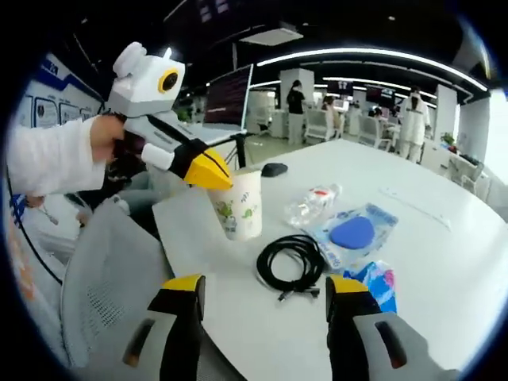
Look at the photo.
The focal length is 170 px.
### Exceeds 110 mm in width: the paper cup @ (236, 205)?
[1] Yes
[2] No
[2]

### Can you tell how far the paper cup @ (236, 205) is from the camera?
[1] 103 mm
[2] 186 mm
[2]

